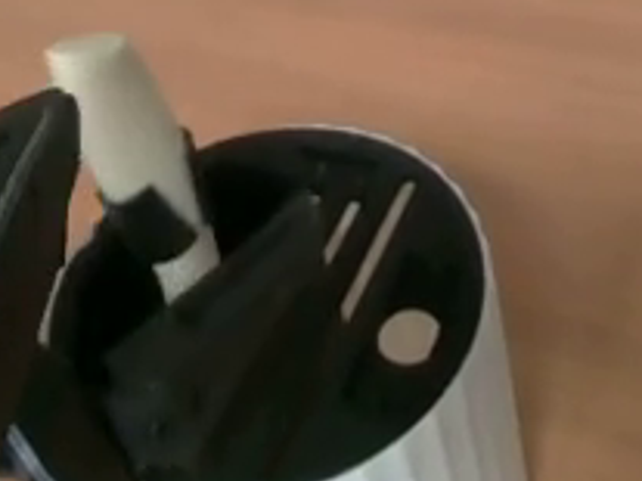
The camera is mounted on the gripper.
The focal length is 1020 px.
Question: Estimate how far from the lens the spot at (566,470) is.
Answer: about 0.495 m

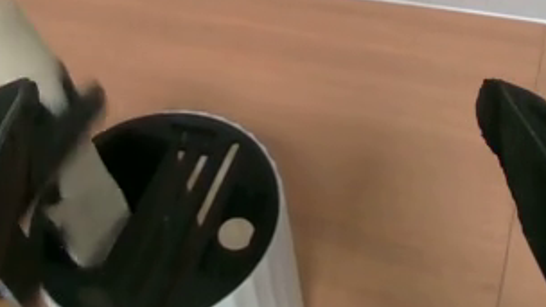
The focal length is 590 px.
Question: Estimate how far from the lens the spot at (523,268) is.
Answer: about 0.521 m

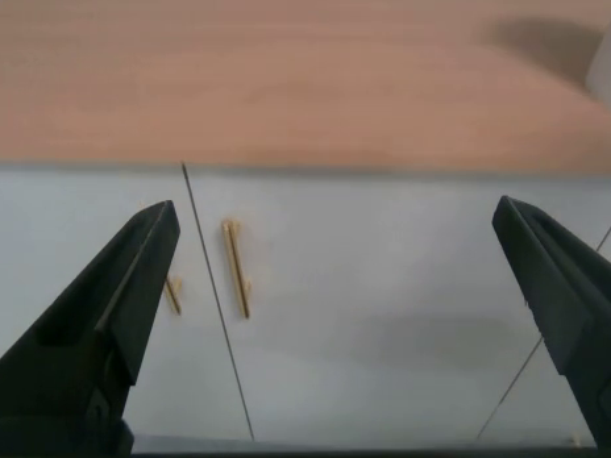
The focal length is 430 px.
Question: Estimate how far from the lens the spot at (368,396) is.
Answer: about 0.674 m

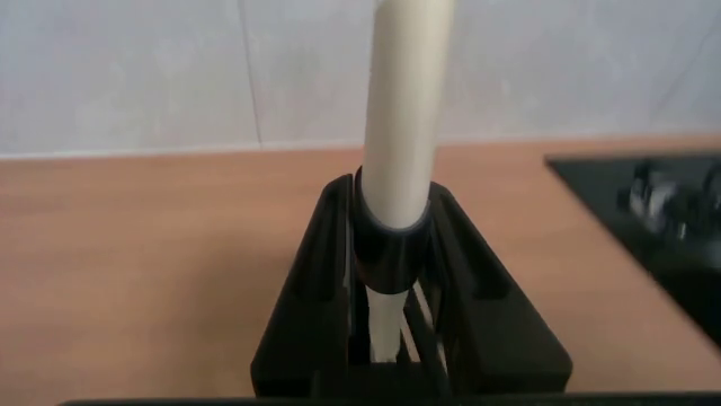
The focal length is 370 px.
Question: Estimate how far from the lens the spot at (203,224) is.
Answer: about 0.495 m

